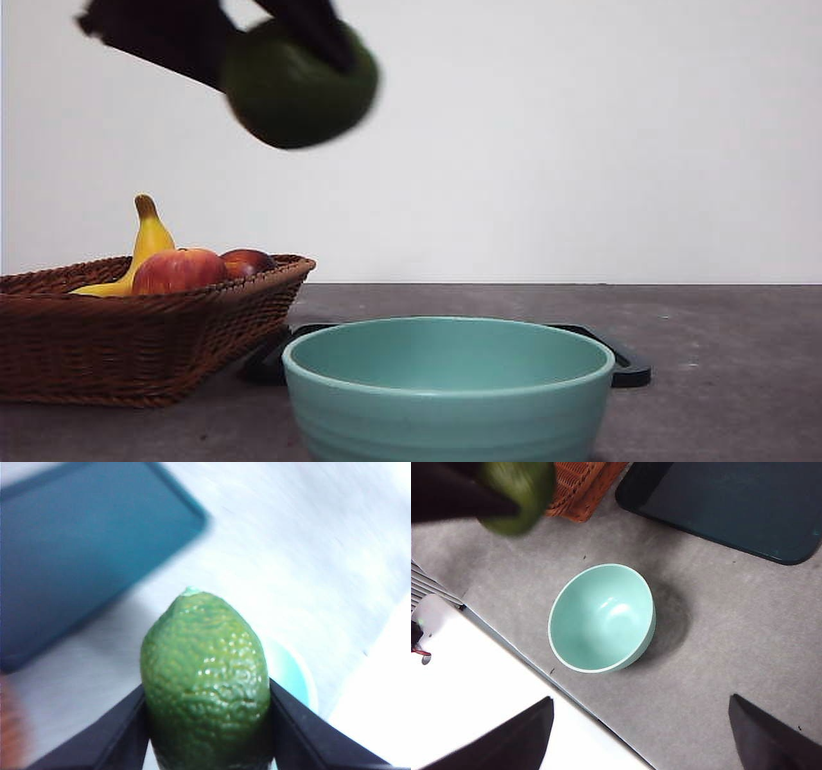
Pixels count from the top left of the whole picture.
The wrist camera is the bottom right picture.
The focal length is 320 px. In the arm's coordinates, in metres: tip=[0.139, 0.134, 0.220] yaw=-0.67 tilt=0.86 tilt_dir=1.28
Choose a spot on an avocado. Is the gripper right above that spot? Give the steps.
Avocado: at (517, 493)
Spot straight below the gripper: (726, 742)
Gap right in the picture ≈ -0.070 m
Gap up in the picture ≈ 0.118 m
Picture right, in the arm's axes = (cos(yaw), sin(yaw)) = (cos(-0.67), sin(-0.67)) = (0.784, -0.621)
Picture up, in the arm's axes = (-sin(yaw), cos(yaw)) = (0.621, 0.784)
Move = gap right × picture right + gap up × picture up = -0.070 × (0.784, -0.621) + 0.118 × (0.621, 0.784) = (0.018, 0.136) m
Goal = tip + move = (0.139, 0.134) + (0.018, 0.136) = (0.157, 0.270) m
Distance to move = √(0.018² + 0.136²) = 0.137 m
Lined up (within 0.02 m)? 0.137 ≥ 0.02, so no
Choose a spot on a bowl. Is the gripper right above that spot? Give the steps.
Bowl: at (602, 618)
Spot straight below the gripper: (726, 742)
Gap right in the picture ≈ -0.130 m
Gap up in the picture ≈ 0.141 m
Picture right, in the arm's axes = (cos(yaw), sin(yaw)) = (cos(-0.67), sin(-0.67)) = (0.784, -0.621)
Picture up, in the arm's axes = (-sin(yaw), cos(yaw)) = (0.621, 0.784)
Move = gap right × picture right + gap up × picture up = -0.130 × (0.784, -0.621) + 0.141 × (0.621, 0.784) = (-0.014, 0.191) m
Goal = tip + move = (0.139, 0.134) + (-0.014, 0.191) = (0.125, 0.325) m
Distance to move = √((-0.014)² + 0.191²) = 0.192 m
Lined up (within 0.02 m)? 0.192 ≥ 0.02, so no
